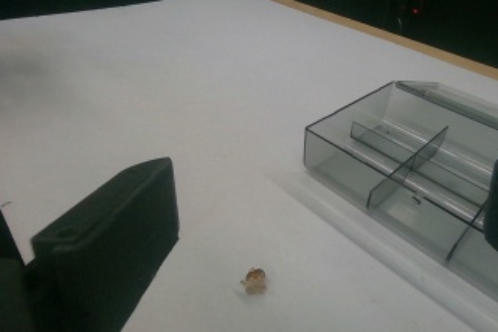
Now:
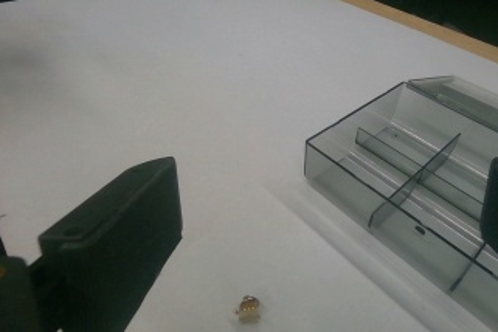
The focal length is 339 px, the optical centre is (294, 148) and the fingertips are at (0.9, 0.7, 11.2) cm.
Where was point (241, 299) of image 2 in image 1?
[247, 271]
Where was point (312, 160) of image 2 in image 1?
[312, 147]
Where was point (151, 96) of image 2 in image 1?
[151, 100]
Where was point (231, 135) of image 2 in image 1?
[231, 132]
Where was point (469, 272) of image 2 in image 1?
[463, 240]
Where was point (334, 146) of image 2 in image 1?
[332, 136]
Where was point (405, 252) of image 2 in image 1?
[402, 230]
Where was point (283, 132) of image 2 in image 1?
[280, 129]
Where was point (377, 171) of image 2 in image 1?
[373, 161]
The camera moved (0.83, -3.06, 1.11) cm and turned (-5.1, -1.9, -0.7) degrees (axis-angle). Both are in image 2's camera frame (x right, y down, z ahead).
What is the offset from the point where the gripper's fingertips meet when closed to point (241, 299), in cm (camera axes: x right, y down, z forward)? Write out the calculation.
Same point in image 1: (247, 271)
Lens distortion: small
Without the rotation = (247, 271) rotated by (5.1, 1.9, 0.7) degrees = (258, 237)
Disparity in y = 237 - 299 = -62 px
Pixels from centre = 237 - 148 = 89 px
Depth = (focal length * move down - pixels from centre * move ahead) / disparity = (339 * (-3.06) - 89 * 1.11) / (-62) = (-1037.34 - 98.79) / (-62) = -1136.13 / (-62) = 18.3 cm
Right of the camera = (x - centre x) * depth / focal length = (241 - 294) * 18.3 / 339 = -2.9 cm
Down from the camera = (y - centre y) * depth / focal length = (299 - 148) * 18.3 / 339 = 8.2 cm
Offset = (right, down, depth) - fingertips = (-2.9, 8.2, 18.3) - (0.9, 0.7, 11.2) = (-3.8, 7.5, 7.1) cm
Would closing now pinch that exact spot? no
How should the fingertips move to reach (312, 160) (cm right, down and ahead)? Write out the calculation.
Same point in image 1: (312, 147)
Lens distortion: small
Without the rotation = (312, 147) rotated by (5.1, 1.9, 0.7) degrees = (324, 117)
Disparity in y = 117 - 160 = -43 px
Pixels from centre = 117 - 148 = -31 px
Depth = (focal length * move down - pixels from centre * move ahead) / disparity = (339 * (-3.06) - (-31) * 1.11) / (-43) = (-1037.34 - (-34.41)) / (-43) = -1002.93 / (-43) = 23.3 cm
Right of the camera = (x - centre x) * depth / focal length = (312 - 294) * 23.3 / 339 = 1.2 cm
Down from the camera = (y - centre y) * depth / focal length = (160 - 148) * 23.3 / 339 = 0.8 cm
Offset = (right, down, depth) - fingertips = (1.2, 0.8, 23.3) - (0.9, 0.7, 11.2) = (0.3, 0.1, 12.1) cm
Would closing now pinch that exact spot? no
